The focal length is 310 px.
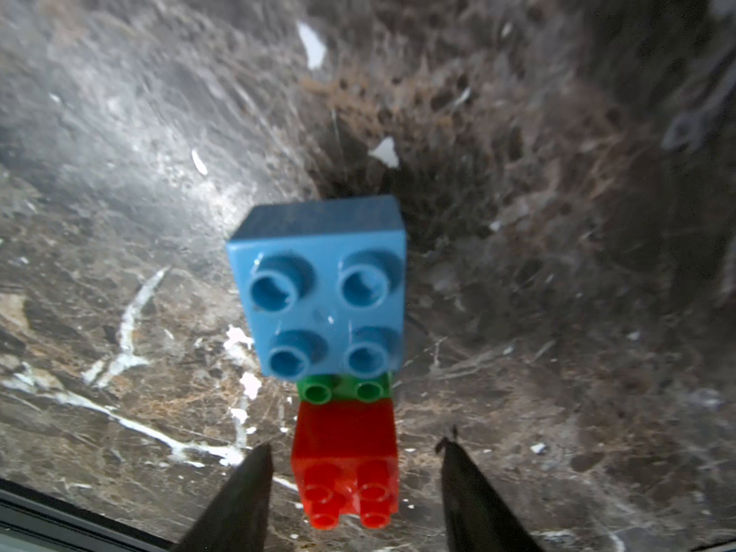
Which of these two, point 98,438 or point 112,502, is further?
point 112,502

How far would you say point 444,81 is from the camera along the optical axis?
7.7 cm

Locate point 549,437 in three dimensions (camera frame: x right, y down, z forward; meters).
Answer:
(0.085, 0.071, 0.150)

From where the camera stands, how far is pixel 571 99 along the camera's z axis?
80 mm

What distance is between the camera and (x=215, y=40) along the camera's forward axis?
0.230 ft

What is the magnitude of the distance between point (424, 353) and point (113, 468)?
174 millimetres

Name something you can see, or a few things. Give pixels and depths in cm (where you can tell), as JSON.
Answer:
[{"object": "red brick", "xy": [344, 454], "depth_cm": 8.7}, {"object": "blue brick", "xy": [319, 287], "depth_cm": 5.7}, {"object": "green brick", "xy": [344, 388]}]

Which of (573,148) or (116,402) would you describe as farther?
(116,402)

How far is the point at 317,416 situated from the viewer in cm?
9.7

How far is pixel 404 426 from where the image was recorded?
0.467 feet

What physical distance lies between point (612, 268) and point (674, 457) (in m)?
0.127

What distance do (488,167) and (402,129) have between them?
2.6 centimetres

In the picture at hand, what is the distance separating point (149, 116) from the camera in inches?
3.02

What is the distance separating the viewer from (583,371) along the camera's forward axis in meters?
0.129

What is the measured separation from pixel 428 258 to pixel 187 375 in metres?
0.105

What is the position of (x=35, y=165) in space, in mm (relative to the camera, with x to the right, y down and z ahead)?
(-92, -28, 81)

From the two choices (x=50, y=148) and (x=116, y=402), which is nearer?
(x=50, y=148)

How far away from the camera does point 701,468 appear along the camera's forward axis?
16.7 centimetres
